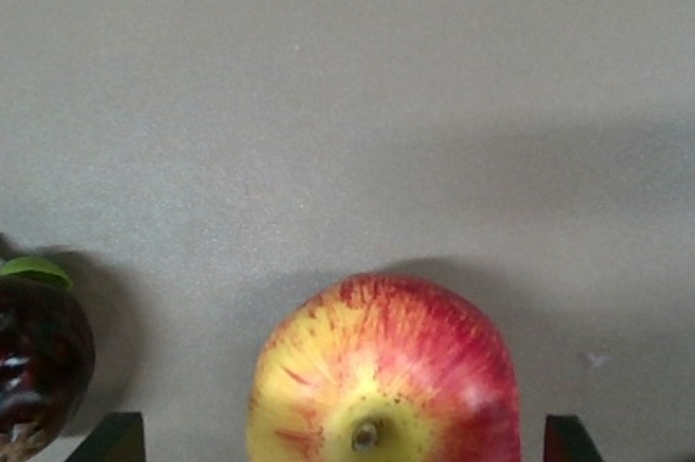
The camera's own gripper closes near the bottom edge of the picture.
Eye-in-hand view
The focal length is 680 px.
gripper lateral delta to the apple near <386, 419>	Right by 1.0 cm
